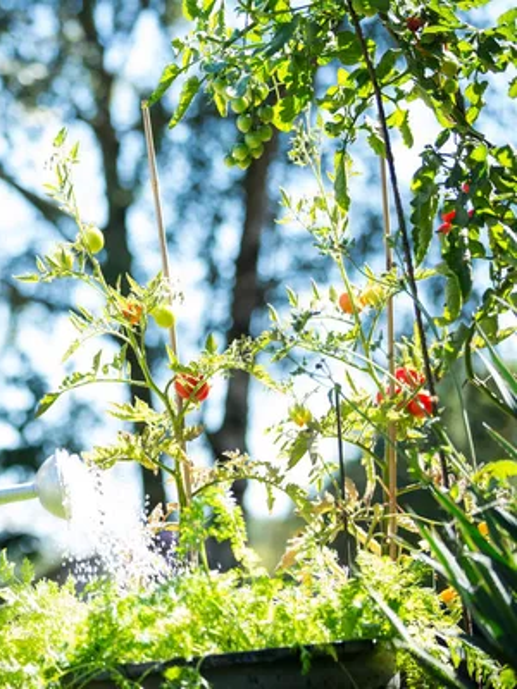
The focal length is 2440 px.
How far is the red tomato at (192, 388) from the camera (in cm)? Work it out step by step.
Endpoints: (173, 386), (210, 386)
Physical size ≈ 5.6 cm
Apparent size = 210 − 173 = 37 px
Distance from the camera = focal length × physical size / apparent size = 2440 × 5.6 / 37 = 369.3 cm
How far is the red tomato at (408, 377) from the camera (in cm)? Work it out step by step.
Endpoints: (395, 370), (424, 383)
Physical size ≈ 4.8 cm
Apparent size = √((424 − 395)² + (383 − 370)²) = 32 px
Distance from the camera = focal length × physical size / apparent size = 2440 × 4.8 / 32 = 366.0 cm
